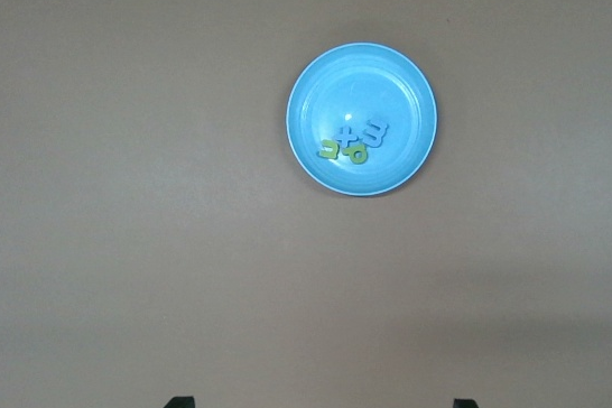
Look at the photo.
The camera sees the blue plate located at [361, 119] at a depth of 59cm.
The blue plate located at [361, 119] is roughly 20cm across.
